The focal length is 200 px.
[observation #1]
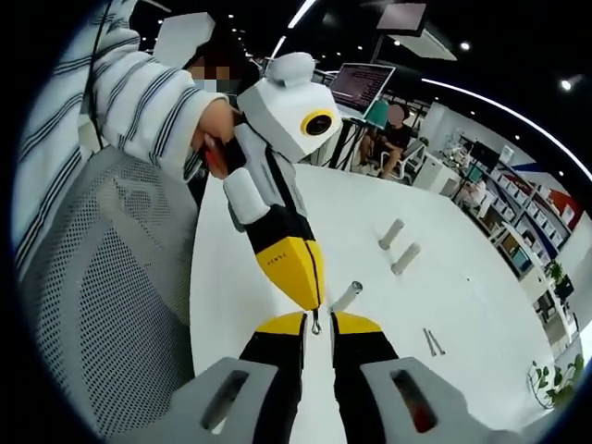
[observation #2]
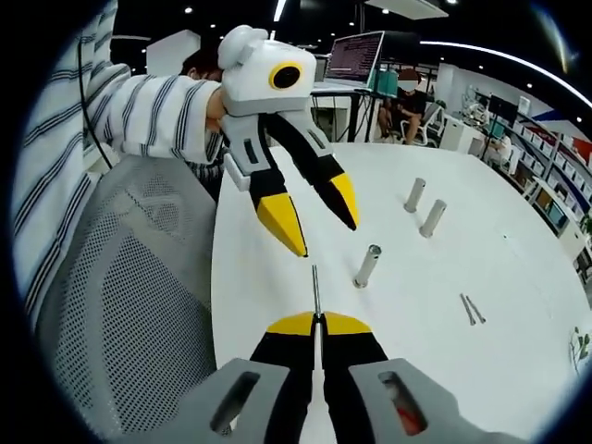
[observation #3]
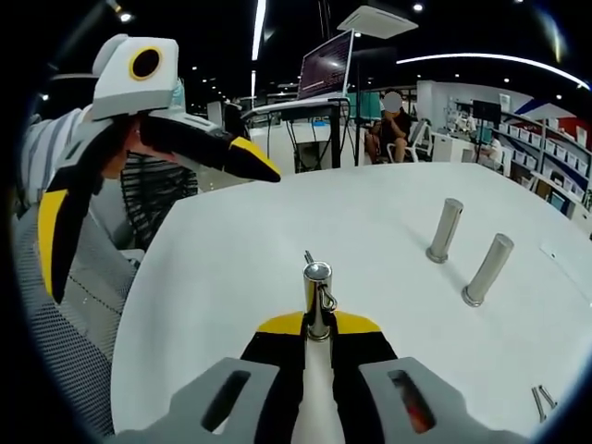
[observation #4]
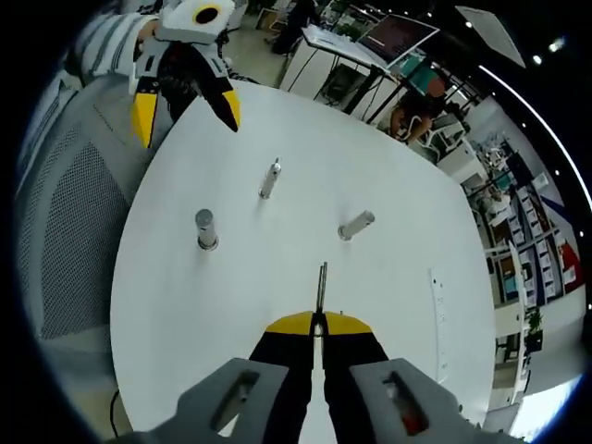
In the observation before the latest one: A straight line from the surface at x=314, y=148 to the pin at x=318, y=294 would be 219 centimetres long.
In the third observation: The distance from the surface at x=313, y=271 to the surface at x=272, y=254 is 12 centimetres.
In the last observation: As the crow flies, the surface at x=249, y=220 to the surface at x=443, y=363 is 52 centimetres.
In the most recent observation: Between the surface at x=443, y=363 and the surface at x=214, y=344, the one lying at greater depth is the surface at x=443, y=363.
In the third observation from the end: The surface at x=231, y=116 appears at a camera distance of 14 centimetres.
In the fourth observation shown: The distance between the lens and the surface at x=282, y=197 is 29 centimetres.
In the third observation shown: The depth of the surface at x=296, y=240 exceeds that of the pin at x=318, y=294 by 12 centimetres.
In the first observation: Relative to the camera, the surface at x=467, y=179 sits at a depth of 266 centimetres.
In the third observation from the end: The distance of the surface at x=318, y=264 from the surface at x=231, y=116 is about 19 centimetres.
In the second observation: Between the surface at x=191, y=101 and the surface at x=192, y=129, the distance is 3 centimetres.
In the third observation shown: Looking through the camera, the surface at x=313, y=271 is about 9 centimetres away.
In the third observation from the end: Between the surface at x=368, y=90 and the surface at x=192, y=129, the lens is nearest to the surface at x=192, y=129.
